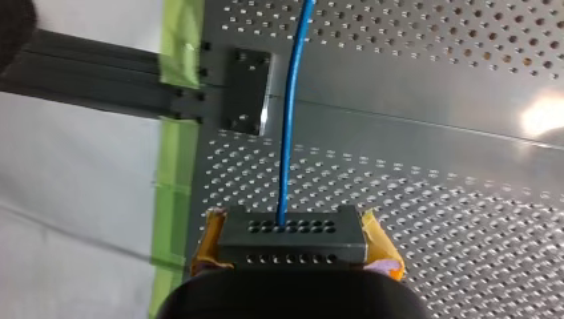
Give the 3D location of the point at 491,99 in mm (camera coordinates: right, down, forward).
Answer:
(222, -77, 431)

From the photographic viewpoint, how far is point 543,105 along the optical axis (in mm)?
421

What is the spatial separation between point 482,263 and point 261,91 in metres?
0.332

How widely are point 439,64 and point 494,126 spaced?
0.296ft

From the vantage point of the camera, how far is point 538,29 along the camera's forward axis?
0.406 meters

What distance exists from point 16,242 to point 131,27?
395 mm

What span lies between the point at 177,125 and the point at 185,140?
21 millimetres

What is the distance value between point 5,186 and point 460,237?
2.116 ft

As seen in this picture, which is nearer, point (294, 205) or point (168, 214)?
point (294, 205)

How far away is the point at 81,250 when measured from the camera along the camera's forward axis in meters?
0.602

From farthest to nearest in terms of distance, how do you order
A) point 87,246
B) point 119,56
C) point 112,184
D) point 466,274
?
point 87,246 → point 112,184 → point 119,56 → point 466,274

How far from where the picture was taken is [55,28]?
52.0 centimetres

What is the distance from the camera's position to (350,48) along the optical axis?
0.449 metres

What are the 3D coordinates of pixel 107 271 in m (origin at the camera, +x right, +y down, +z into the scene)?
(-0.264, 0.151, 0.602)

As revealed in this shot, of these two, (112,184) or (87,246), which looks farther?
(87,246)

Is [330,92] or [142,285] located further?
[142,285]

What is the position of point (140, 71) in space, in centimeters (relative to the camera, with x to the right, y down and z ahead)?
(-18.4, -12.8, 51.7)

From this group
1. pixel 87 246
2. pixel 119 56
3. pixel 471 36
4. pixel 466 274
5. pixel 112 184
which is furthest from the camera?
pixel 87 246

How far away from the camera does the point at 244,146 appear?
50.4 cm

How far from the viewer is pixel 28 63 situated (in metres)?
0.548

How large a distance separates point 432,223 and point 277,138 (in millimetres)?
212

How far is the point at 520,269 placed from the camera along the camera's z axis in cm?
46.6

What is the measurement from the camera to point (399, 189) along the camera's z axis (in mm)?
474
